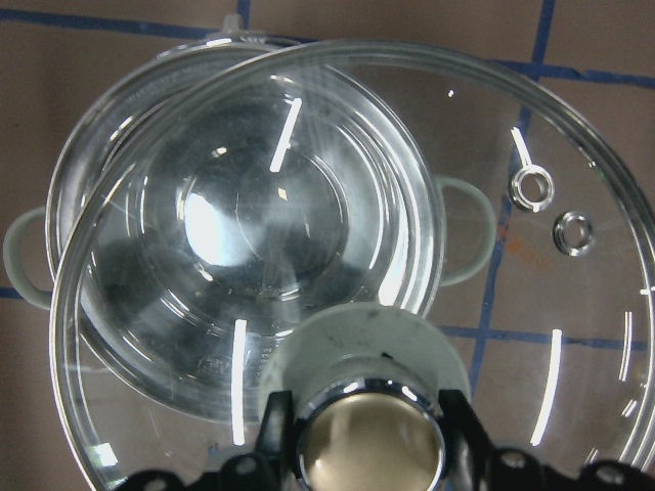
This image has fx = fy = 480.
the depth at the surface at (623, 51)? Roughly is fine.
39 cm

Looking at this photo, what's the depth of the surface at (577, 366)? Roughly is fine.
46 cm

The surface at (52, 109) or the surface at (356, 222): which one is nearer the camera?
The surface at (356, 222)

